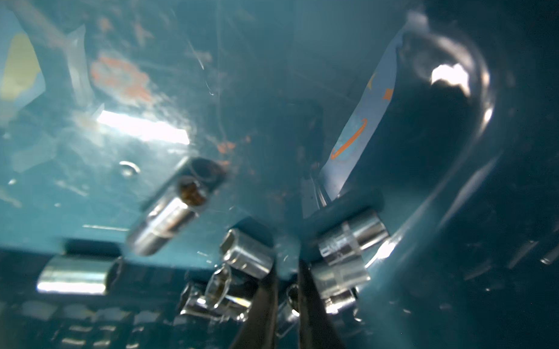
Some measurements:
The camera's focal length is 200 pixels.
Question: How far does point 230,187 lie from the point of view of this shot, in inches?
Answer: Approximately 2.6 in

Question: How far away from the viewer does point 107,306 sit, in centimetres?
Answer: Approximately 8.5 cm

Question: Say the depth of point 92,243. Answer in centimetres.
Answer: Approximately 7.2 cm

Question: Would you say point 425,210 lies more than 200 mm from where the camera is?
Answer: No

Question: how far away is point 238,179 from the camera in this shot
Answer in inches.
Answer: Approximately 2.5 in

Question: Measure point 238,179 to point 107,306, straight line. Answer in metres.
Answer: Approximately 0.077 m

